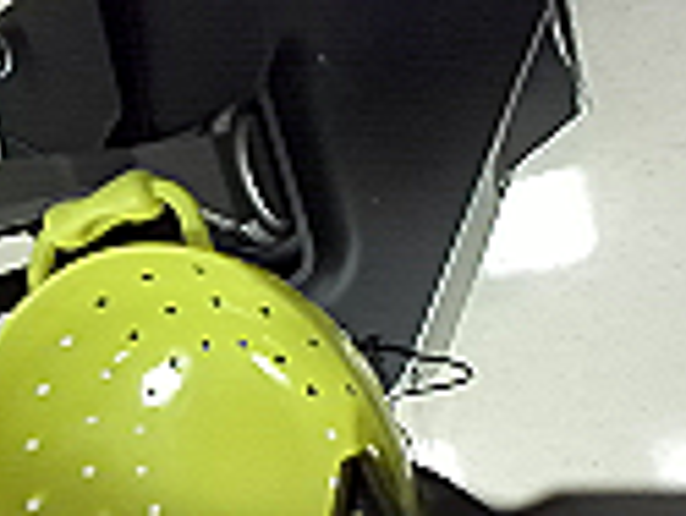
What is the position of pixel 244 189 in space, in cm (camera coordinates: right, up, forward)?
(-7.6, 5.3, 37.7)

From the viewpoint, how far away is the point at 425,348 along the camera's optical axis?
438 mm

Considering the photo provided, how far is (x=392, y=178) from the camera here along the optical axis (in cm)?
41.6

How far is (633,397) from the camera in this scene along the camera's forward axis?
71.6cm

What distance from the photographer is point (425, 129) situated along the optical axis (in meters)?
0.41

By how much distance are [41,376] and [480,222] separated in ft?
1.23

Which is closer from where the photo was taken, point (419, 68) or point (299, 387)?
point (299, 387)

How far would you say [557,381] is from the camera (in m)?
0.74

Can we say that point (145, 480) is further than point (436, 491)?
Yes

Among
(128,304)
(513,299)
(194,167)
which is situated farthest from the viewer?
(513,299)

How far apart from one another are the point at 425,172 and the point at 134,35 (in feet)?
1.27

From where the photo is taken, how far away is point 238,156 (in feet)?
1.23

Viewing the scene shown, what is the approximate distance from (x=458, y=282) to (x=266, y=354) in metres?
0.33

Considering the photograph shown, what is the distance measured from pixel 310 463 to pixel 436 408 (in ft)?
2.26

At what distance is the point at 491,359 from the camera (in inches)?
29.51

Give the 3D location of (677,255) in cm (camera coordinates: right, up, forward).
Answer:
(41.7, 0.3, 65.3)

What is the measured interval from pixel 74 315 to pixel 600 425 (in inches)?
30.50

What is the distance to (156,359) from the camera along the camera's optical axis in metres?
0.16

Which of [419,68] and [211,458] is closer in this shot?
[211,458]

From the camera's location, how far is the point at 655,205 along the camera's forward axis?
64.6 cm

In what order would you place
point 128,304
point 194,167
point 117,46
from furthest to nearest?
1. point 117,46
2. point 194,167
3. point 128,304

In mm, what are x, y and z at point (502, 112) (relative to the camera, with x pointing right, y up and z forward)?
(121, 111, 389)

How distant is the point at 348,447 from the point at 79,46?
0.57 meters
